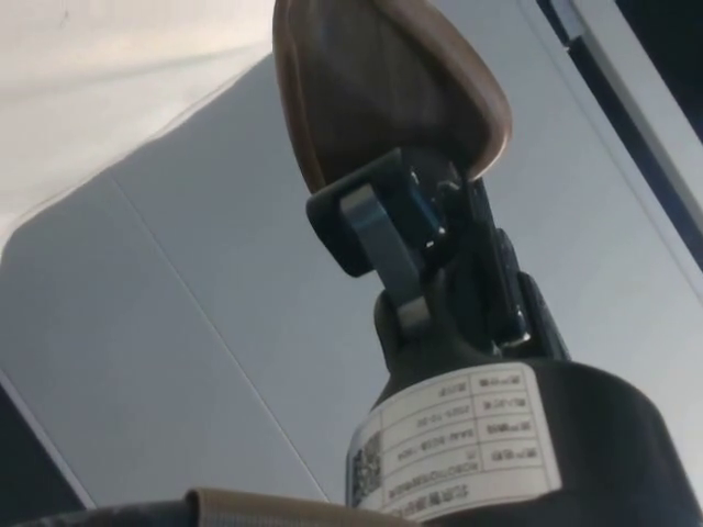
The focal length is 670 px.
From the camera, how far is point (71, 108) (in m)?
0.461

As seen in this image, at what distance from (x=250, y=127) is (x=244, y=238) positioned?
18.9 cm

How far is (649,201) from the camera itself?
1.199 m

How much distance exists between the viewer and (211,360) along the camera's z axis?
3.948ft

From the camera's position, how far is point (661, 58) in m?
1.912

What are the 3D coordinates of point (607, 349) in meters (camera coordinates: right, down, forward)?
(0.467, 0.137, 1.233)

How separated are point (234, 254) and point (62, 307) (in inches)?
11.79

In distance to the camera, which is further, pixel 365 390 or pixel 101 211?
pixel 365 390

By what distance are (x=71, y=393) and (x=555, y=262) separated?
88.3cm

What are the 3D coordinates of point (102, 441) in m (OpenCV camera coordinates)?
(-0.444, 0.295, 1.192)

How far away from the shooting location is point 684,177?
152.8cm

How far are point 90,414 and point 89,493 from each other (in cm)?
15.2

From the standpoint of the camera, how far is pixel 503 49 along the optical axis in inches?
44.80

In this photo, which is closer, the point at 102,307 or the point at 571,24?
the point at 102,307

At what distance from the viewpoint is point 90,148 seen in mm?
555

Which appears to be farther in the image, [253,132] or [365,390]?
[365,390]

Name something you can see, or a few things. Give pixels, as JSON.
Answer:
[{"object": "cup", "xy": [386, 94]}]

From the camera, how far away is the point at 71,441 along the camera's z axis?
1.180m
